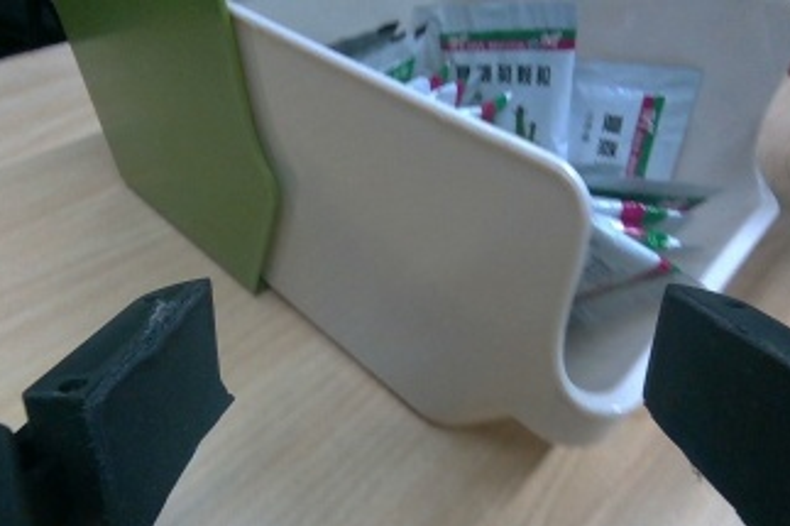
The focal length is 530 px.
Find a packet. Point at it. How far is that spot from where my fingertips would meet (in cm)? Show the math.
Where the fingertips would meet: at (429, 329), depth ≈ 11.4 cm
Packet: at (634, 99), depth ≈ 20.1 cm
Ahead = object depth − fingertip depth = 20.1 − 11.4 = 8.7 cm
Right of the fingertips ≈ 8.6 cm
Down from the fingertips ≈ -8.2 cm
Straight-line distance = √(ahead² + right² + down²) = √(8.7² + 8.6² + (-8.2)²) = 14.7 cm
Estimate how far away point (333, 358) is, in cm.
20.2
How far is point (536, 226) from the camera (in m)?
0.10
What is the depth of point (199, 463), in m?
0.17
